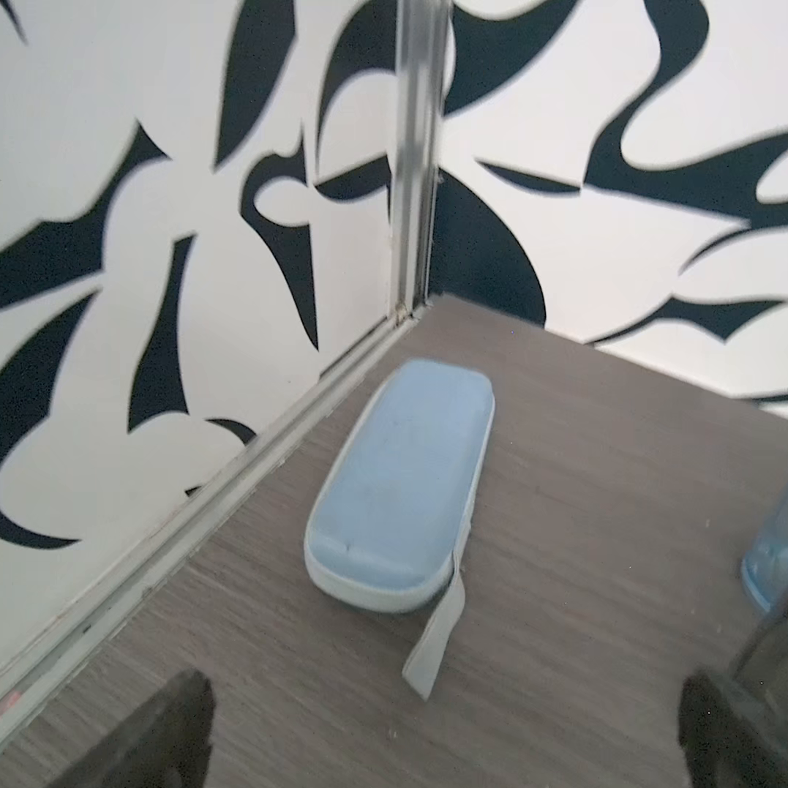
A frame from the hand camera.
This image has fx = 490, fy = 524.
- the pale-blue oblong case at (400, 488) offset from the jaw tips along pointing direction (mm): 167
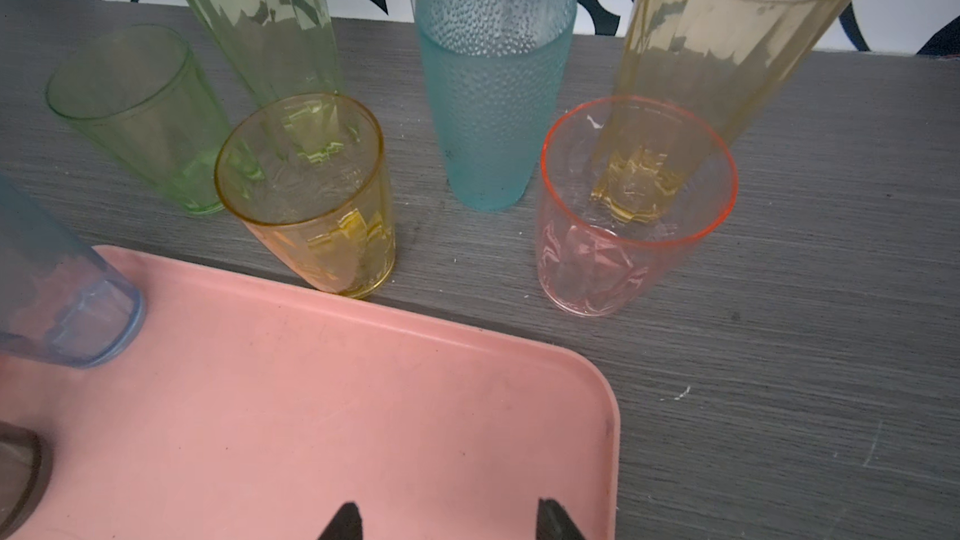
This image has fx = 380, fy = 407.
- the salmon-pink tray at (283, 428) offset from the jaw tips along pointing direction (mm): 102
